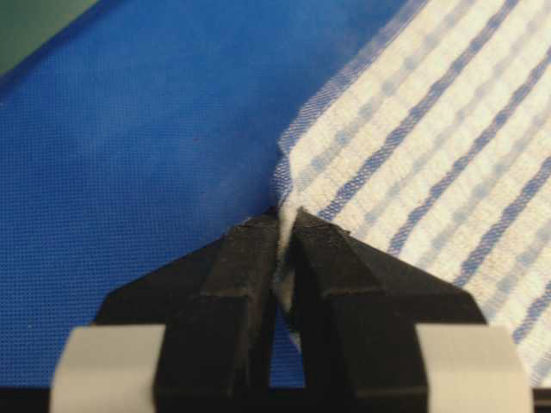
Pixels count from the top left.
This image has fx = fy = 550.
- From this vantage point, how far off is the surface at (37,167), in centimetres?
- 19.2 centimetres or so.
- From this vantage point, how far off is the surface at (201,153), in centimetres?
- 19.7 centimetres or so.
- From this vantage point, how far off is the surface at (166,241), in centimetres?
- 18.5 centimetres or so.
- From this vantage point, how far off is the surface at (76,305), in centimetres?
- 17.8 centimetres or so.
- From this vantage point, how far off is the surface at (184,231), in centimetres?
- 18.7 centimetres or so.
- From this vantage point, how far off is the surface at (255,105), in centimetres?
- 20.5 centimetres or so.
